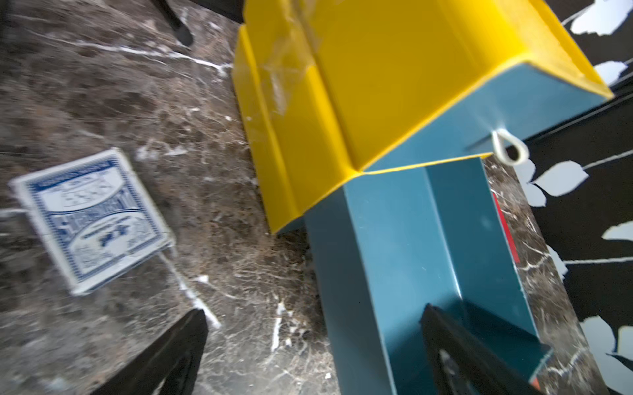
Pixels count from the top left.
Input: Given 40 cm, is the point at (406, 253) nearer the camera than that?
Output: yes
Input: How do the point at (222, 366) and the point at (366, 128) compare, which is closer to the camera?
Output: point at (366, 128)
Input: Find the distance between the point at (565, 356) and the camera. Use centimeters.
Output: 40.7
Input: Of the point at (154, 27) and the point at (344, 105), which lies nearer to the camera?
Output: point at (344, 105)
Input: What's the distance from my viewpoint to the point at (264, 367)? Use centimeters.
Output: 19.9
